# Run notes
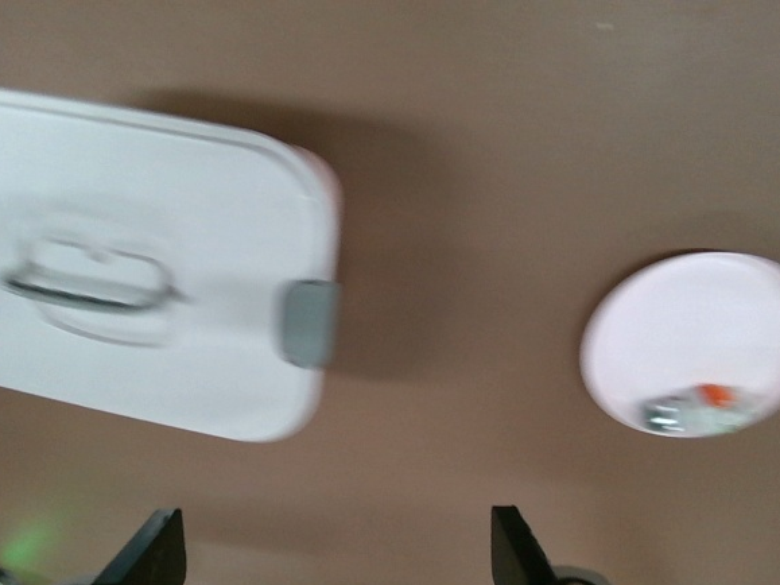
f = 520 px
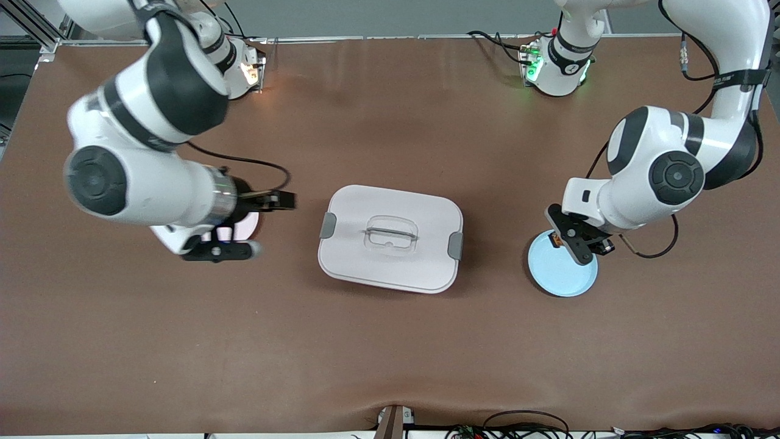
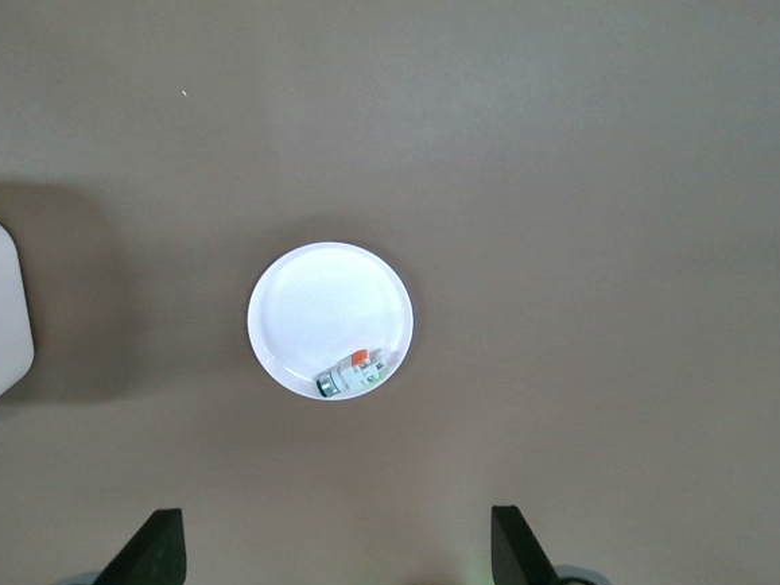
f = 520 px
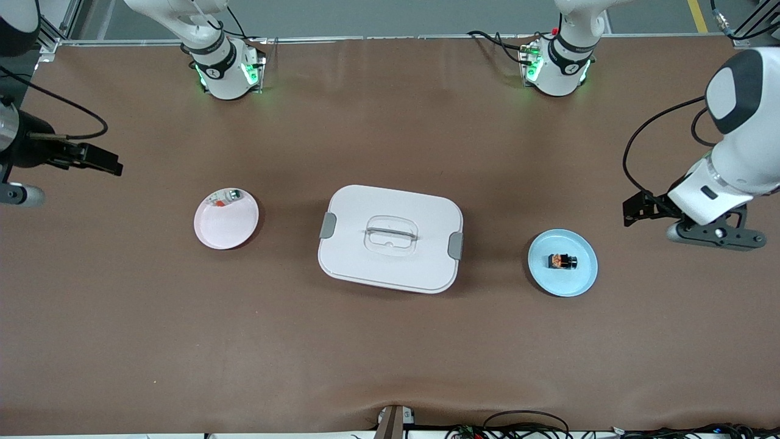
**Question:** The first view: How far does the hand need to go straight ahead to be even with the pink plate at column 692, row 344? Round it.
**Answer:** ~31cm

